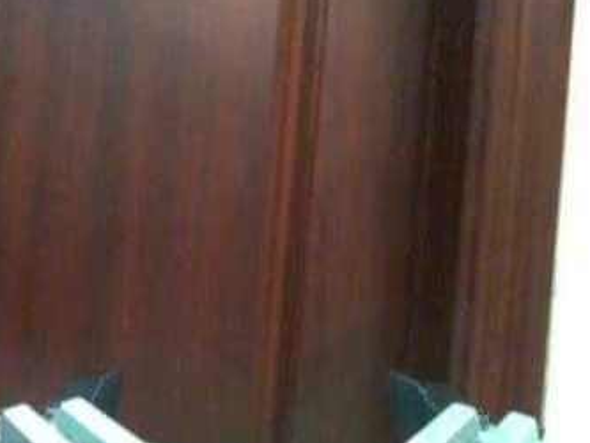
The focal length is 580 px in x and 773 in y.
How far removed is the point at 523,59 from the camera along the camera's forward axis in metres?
0.510

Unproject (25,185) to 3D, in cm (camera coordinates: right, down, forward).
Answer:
(-27.2, -2.7, 55.6)

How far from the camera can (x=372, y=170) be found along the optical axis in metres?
0.611

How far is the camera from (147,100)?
0.574 m

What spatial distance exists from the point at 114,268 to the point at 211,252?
100 mm

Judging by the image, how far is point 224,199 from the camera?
0.590 meters

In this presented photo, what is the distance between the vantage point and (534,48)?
20.07 inches

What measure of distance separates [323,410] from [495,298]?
0.197 metres

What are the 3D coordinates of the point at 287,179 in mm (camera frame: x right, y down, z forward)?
(-9, -33, 599)

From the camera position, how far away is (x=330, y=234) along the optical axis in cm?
60.6

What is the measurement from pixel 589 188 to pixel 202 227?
0.355 meters

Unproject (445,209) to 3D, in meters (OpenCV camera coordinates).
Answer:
(0.138, -0.009, 0.560)

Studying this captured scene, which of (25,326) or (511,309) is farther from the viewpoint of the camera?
(25,326)

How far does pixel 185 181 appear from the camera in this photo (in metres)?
0.583

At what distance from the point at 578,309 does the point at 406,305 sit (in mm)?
153

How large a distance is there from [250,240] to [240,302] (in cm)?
4.9

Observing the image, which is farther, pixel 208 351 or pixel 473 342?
pixel 208 351

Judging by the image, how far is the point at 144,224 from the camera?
0.578m

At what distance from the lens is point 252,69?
1.937ft

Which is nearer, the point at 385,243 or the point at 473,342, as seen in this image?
the point at 473,342

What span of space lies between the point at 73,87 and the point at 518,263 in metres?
0.432
